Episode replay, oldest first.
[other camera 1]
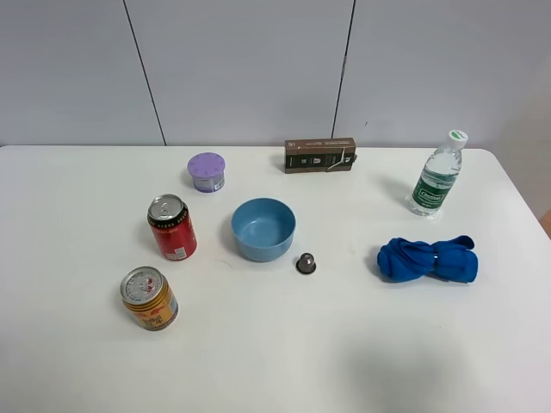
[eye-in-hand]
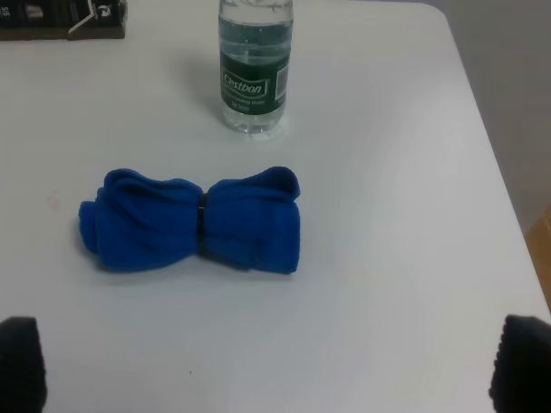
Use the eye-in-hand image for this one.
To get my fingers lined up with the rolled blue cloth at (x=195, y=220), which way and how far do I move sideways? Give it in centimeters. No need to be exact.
It's 4 centimeters left.

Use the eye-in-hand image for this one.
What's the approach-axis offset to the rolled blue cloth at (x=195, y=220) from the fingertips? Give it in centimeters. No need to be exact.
27 centimeters.

